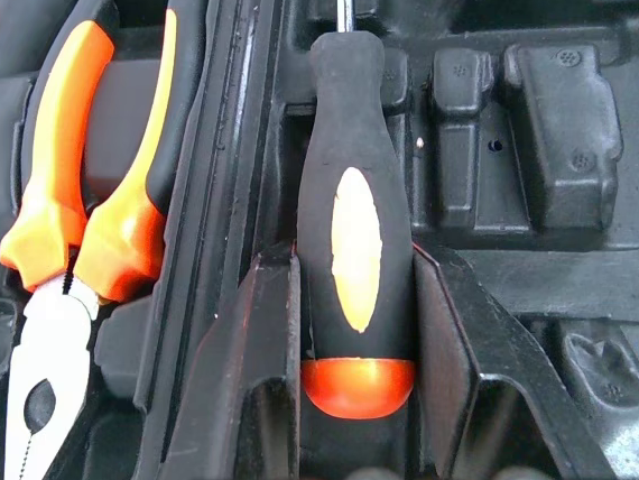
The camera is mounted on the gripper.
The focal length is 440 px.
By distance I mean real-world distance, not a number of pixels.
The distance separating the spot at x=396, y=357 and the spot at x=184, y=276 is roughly 51 millimetres.
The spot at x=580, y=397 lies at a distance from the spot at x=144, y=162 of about 113 millimetres.
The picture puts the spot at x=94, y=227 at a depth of 108 millimetres.
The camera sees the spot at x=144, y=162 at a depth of 115 millimetres.
